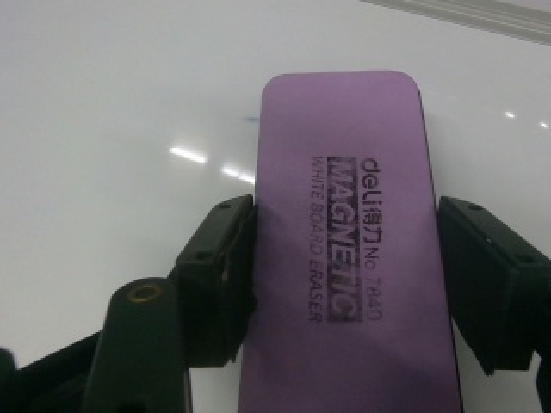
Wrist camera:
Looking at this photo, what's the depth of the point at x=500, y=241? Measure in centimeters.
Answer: 7.0 centimeters.
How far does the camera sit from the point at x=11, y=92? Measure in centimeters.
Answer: 17.5 centimeters.
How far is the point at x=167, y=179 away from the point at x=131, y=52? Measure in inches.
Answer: 2.8 inches.
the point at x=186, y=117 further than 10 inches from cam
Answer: No.
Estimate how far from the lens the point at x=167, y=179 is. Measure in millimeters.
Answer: 147 millimeters.
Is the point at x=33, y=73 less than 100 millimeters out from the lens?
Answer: No.
